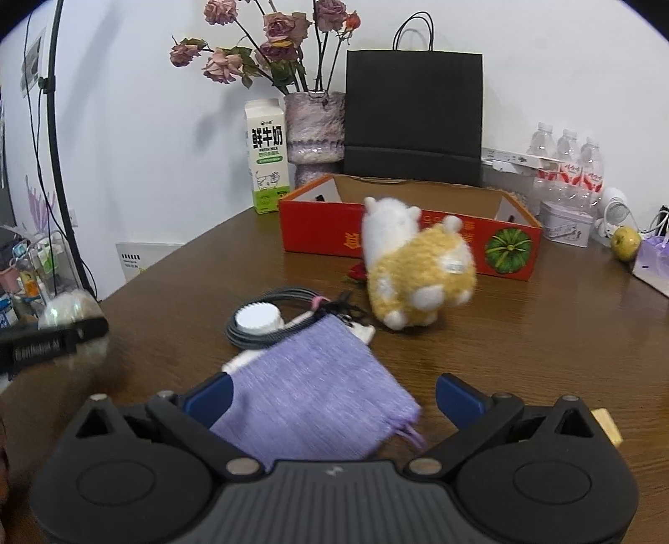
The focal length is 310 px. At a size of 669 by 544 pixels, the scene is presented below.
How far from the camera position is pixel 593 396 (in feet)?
0.567

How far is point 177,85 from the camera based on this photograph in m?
0.637

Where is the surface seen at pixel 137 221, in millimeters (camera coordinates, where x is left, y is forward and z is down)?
(717, 927, -291)

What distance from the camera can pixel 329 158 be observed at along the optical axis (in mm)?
548

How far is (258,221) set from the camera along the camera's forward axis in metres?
0.547

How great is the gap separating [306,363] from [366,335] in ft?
0.224

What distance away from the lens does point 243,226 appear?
1.717 feet

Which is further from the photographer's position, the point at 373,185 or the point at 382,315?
the point at 373,185

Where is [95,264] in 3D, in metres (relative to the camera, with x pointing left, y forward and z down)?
(1.141, 1.140, -0.177)

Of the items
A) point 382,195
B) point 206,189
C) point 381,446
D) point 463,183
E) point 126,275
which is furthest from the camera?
point 126,275

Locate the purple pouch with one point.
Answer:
[314,401]

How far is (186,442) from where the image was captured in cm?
6.1

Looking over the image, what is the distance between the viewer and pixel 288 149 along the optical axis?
1.814 ft

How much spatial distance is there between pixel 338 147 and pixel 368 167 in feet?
0.241

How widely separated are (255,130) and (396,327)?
1.553ft

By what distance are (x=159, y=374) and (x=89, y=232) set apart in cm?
133.3

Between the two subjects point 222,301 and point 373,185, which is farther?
point 373,185

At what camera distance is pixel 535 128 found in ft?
1.576
